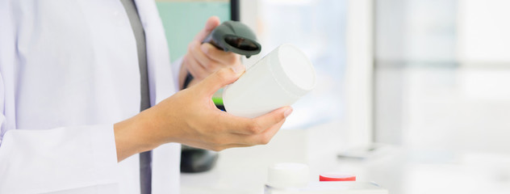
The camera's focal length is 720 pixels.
Q: Need to know how long the white plastic bottle lid at pixel (x=288, y=175) is before moving on. Measure in centimeters.
A: 4.8 centimetres
